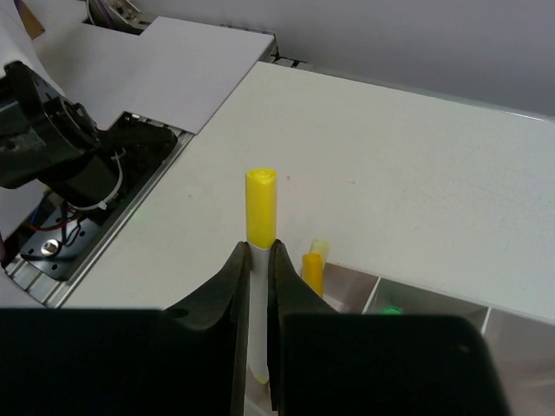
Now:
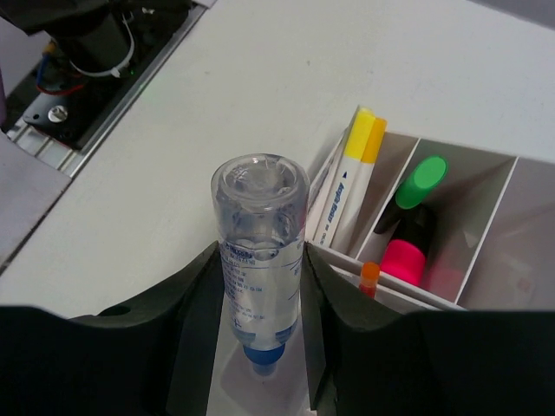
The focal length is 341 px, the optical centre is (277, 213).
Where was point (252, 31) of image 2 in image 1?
[235, 151]
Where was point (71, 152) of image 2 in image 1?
[59, 283]
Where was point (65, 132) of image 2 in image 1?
[53, 265]
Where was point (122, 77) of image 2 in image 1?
[110, 208]
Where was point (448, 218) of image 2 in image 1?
hidden
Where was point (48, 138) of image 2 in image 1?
[39, 271]
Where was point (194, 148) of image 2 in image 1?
[172, 275]
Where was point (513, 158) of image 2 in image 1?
[485, 308]
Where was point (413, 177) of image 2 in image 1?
hidden
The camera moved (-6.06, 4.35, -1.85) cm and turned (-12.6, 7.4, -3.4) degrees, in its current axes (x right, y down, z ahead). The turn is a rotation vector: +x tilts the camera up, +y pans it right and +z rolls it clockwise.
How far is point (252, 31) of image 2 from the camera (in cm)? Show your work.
Same point in image 1: (235, 151)
Lens distortion: small
With the camera's turn undone = (235, 151) rotated by (12.6, -7.4, 3.4) degrees = (191, 62)
Disparity in x = 191 - 252 = -61 px
Pixels from centre = 191 - 277 = -86 px
Depth = (focal length * move right - pixels from centre * move ahead) / disparity = (341 * (-6.06) - (-86) * (-1.85)) / (-61) = (-2066.46 - 159.1) / (-61) = -2225.56 / (-61) = 36.5 cm
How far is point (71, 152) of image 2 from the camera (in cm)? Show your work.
Same point in image 1: (59, 283)
Lens distortion: small
With the camera's turn undone = (59, 283) rotated by (12.6, -7.4, 3.4) degrees = (-6, 195)
Disparity in x = -6 - 71 = -77 px
Pixels from centre = -6 - 277 = -283 px
Depth = (focal length * move right - pixels from centre * move ahead) / disparity = (341 * (-6.06) - (-283) * (-1.85)) / (-77) = (-2066.46 - 523.55) / (-77) = -2590.01 / (-77) = 33.6 cm
